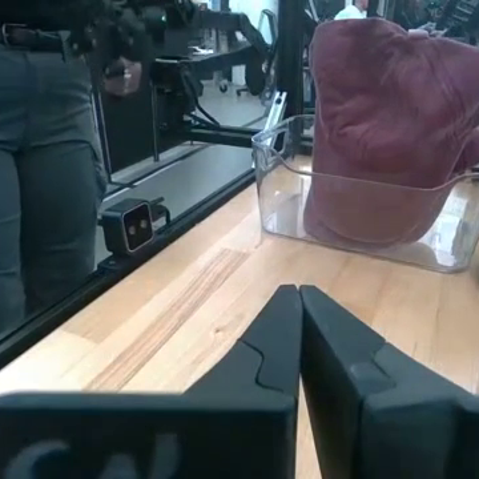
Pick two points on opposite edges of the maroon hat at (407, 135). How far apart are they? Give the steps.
Real size ≈ 19.2 cm
Endpoints: (404, 241), (411, 35)
Size in pixels = √((411 - 404)² + (241 - 35)²) = 206 px
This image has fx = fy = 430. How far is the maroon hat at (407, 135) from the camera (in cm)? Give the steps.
Depth = focal length × real size / size in pixels = 430 × 19.2 / 206 = 40.1 cm
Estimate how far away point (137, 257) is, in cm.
44.7
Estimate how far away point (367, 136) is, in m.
0.402
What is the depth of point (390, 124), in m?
0.395
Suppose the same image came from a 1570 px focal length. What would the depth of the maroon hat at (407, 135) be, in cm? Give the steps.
Depth = focal length × real size / size in pixels = 1570 × 19.2 / 206 = 146.3 cm
